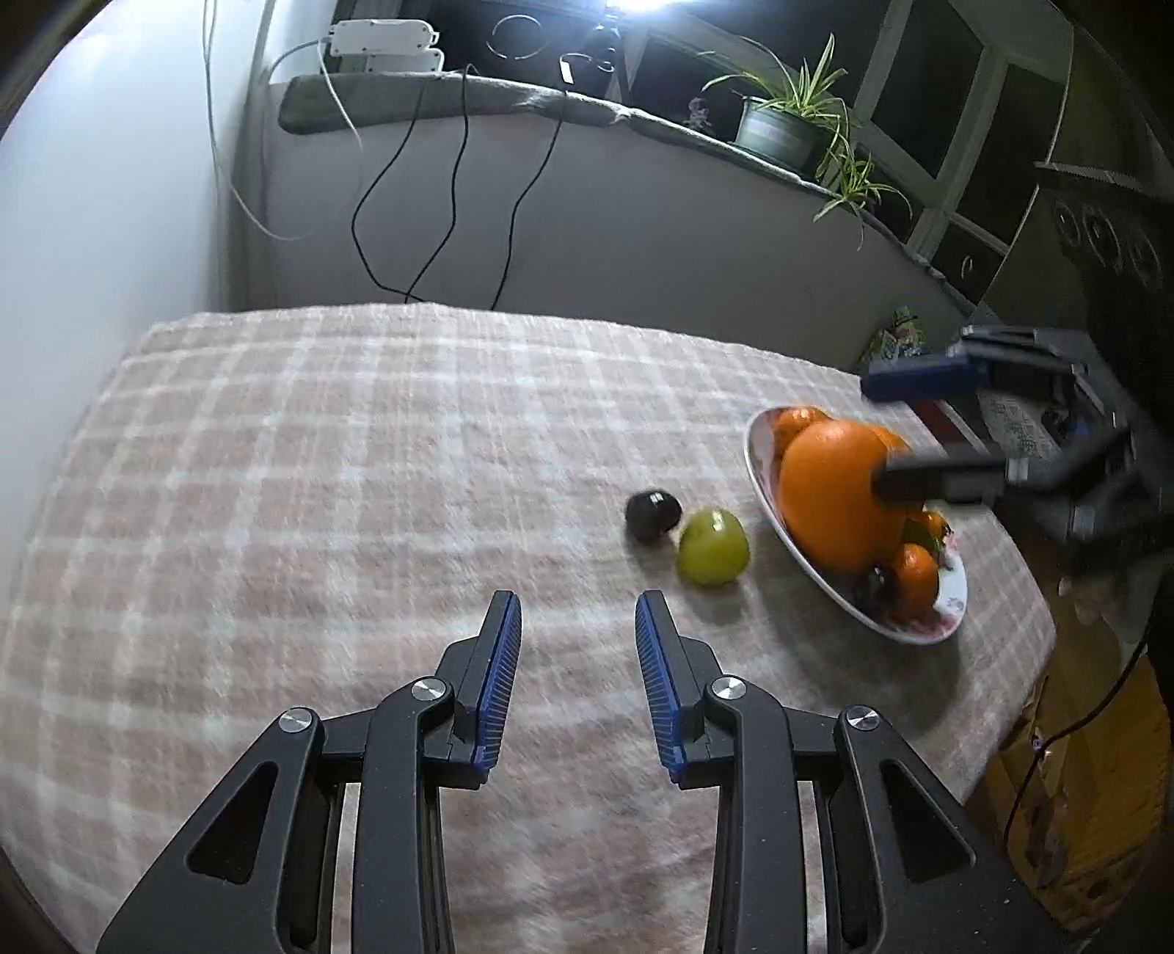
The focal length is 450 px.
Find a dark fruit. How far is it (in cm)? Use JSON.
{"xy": [652, 514], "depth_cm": 20.0}
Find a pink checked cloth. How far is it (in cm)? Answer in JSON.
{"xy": [353, 456], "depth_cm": 19.7}
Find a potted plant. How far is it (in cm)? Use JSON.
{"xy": [778, 133], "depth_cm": 51.4}
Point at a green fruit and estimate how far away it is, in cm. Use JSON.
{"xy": [713, 546], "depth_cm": 18.8}
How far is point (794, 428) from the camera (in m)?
0.24
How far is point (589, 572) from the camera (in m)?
0.19
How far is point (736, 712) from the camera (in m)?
0.07
